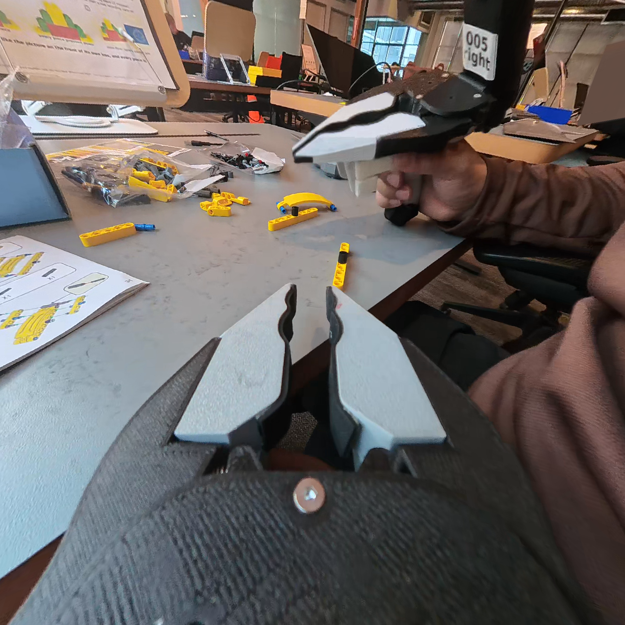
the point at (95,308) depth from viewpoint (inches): 6.0
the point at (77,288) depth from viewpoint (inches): 6.6
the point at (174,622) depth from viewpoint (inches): 1.4
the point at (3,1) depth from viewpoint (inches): 13.7
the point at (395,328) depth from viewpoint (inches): 11.9
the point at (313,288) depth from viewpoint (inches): 7.8
